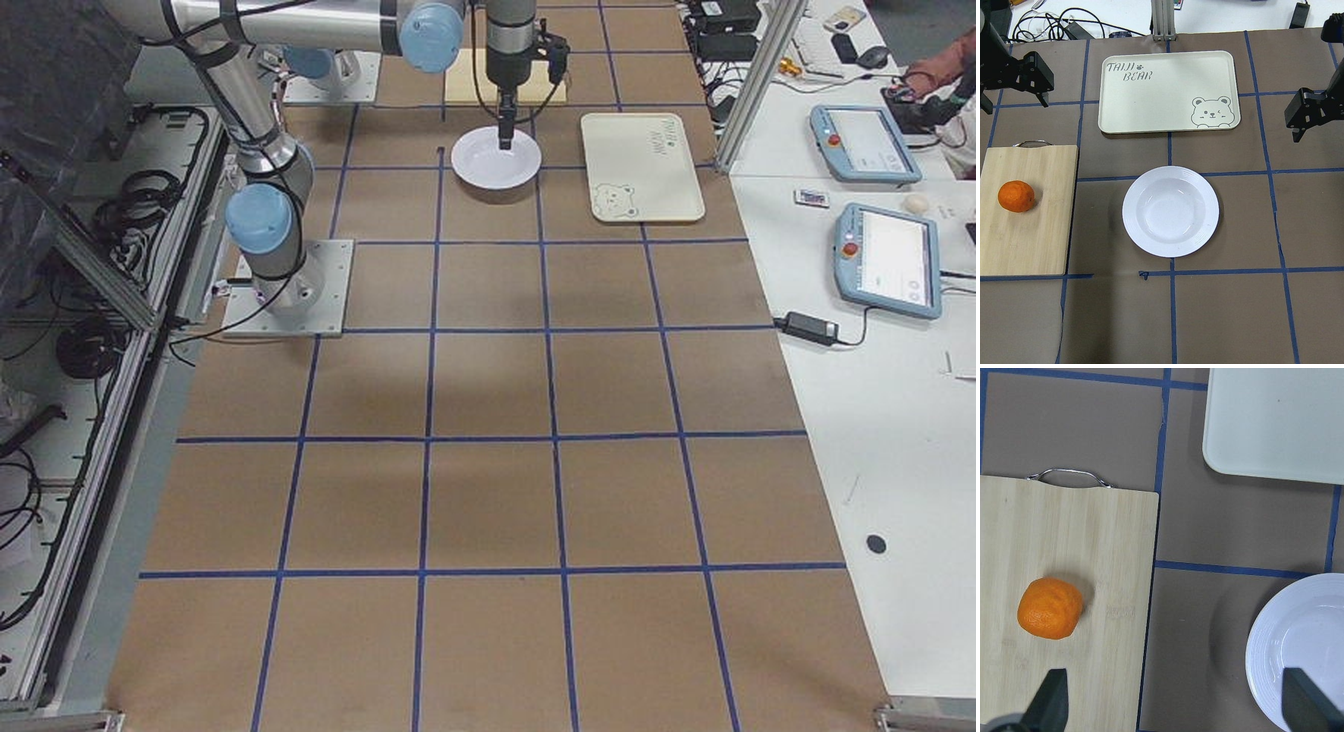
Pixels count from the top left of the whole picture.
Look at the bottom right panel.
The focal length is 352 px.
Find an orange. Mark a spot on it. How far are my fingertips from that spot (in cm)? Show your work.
Where the fingertips would meet: at (1171, 677), depth ~ 16.0 cm
Orange: at (1049, 609), depth ~ 40.6 cm
Ahead = object depth - fingertip depth = 40.6 - 16.0 = 24.6 cm
Right of the fingertips ~ -12.1 cm
Down from the fingertips ~ 0.9 cm
Distance = sqrt(ahead**2 + right**2 + down**2) = sqrt(24.6**2 + (-12.1)**2 + 0.9**2) = 27.4 cm
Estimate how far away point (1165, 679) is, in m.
0.490
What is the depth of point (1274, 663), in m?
0.471
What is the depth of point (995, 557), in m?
0.467
